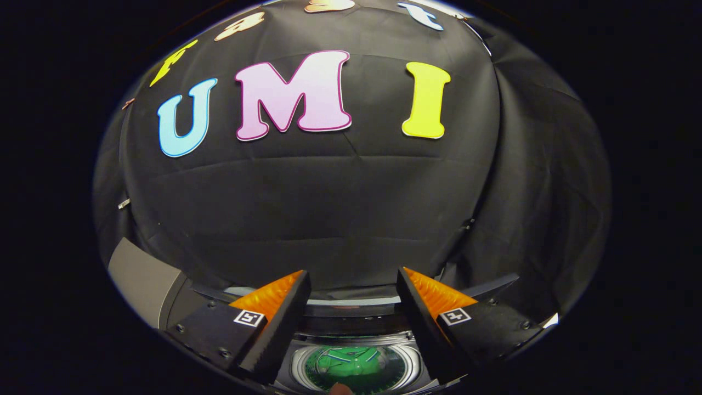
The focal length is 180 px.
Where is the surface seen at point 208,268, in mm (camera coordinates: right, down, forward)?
(-816, 407, 692)

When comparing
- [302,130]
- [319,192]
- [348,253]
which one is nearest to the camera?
[302,130]

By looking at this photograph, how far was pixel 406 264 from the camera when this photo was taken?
767 millimetres

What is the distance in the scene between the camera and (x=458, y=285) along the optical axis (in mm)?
743

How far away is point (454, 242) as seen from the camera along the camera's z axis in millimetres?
739

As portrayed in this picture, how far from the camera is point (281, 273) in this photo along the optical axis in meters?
0.726

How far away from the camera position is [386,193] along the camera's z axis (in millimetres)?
588

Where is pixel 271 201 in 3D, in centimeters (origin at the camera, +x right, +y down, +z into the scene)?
(-27.8, -1.6, 56.1)

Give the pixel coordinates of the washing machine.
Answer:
(356,351)

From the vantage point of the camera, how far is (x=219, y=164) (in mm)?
469

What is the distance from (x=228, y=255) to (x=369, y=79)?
96.5 cm

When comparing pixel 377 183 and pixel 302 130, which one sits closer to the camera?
pixel 302 130

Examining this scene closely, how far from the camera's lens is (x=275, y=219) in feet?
1.957

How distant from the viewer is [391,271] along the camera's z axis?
2.566 ft

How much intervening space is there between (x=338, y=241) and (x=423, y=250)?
15.14 inches

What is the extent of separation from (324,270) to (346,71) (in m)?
0.856

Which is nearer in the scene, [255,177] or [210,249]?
[255,177]

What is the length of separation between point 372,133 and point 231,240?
712mm
